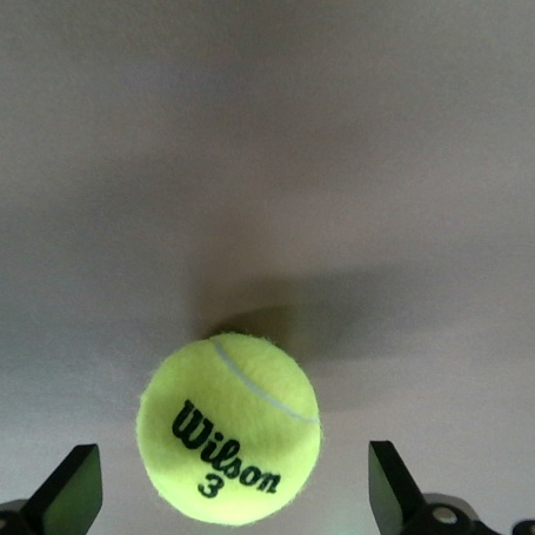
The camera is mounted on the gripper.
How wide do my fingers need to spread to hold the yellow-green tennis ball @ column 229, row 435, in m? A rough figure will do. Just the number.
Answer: 0.06
